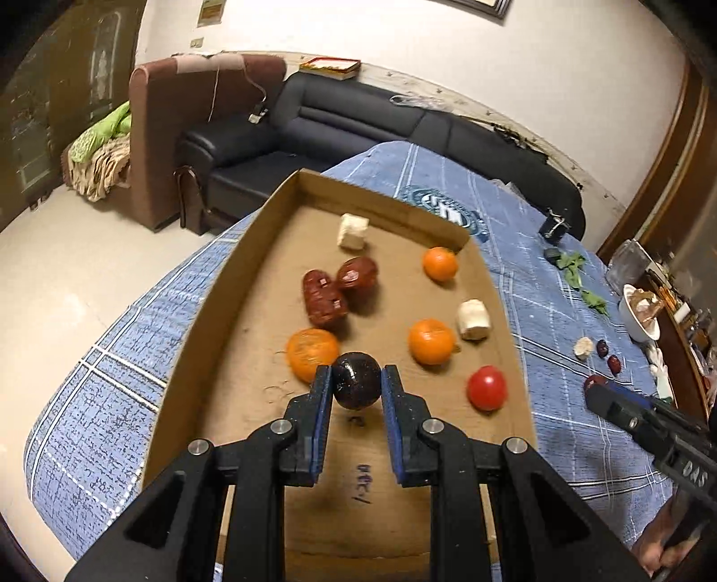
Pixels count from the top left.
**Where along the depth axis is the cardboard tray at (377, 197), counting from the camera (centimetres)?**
Its depth is about 26.9 centimetres.

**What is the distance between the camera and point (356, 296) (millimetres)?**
The camera is 190 millimetres from point (356, 296).

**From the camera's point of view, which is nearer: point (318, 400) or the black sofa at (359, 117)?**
I'd say point (318, 400).

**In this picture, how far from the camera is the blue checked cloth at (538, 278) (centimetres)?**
The camera is 35.7 centimetres from the blue checked cloth at (538, 278).

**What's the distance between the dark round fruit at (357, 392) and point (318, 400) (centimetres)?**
About 2.6 centimetres apart.

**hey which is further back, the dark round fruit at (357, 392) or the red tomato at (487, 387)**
It's the red tomato.

